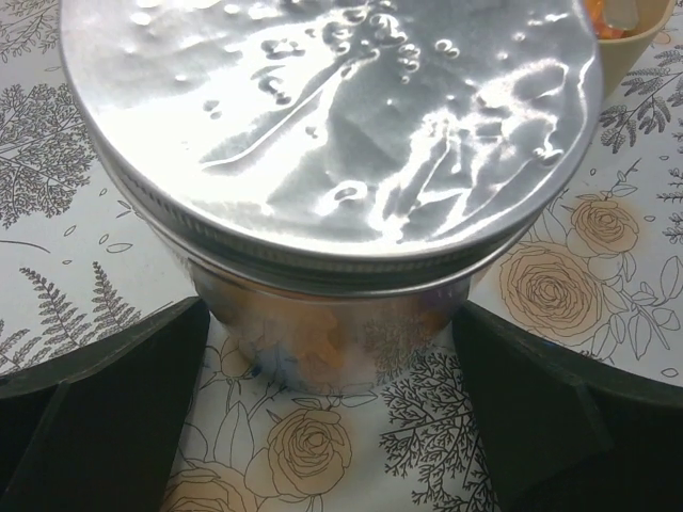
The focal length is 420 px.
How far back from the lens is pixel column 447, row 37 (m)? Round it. 0.06 m
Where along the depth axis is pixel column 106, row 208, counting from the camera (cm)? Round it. 17 cm
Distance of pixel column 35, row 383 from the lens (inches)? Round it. 3 in
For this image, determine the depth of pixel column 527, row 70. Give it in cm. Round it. 6 cm
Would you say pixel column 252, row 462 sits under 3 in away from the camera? no
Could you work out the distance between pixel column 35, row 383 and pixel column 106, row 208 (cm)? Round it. 11 cm
